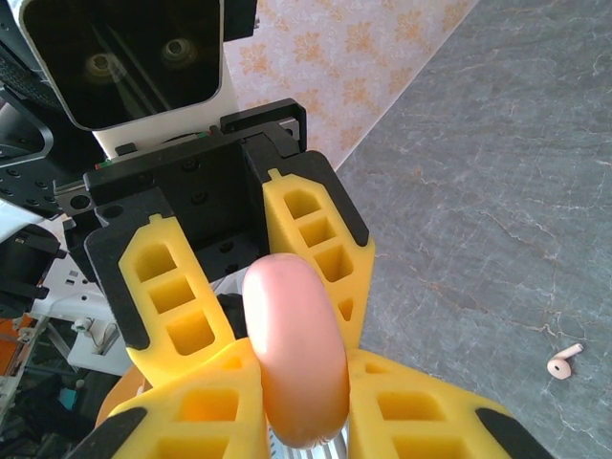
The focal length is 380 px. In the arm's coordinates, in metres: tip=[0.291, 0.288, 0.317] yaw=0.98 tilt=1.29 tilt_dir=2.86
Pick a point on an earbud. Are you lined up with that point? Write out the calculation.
Earbud: pixel (557, 367)
Where the gripper would land if lowered straight down: (311, 367)
Error right in the image ~ -0.015 m, ignoring height (the point only appears right of the landing spot because of the viewpoint)
Error up in the image ~ 0.075 m
Image right, in the arm's axes = (cos(yaw), sin(yaw)) = (cos(0.98), sin(0.98)) = (0.557, 0.830)
Image up, in the arm's axes = (-sin(yaw), cos(yaw)) = (-0.830, 0.557)
Move = error right * image right + error up * image up = -0.015 * (0.557, 0.830) + 0.075 * (-0.830, 0.557) = (-0.071, 0.029) m
Goal = tip + move = (0.291, 0.288) + (-0.071, 0.029) = (0.220, 0.317) m
Length of the move = sqrt((-0.071)**2 + 0.029**2) = 0.077 m
Lined up (within 0.02 m)? 0.077 >= 0.02, so no
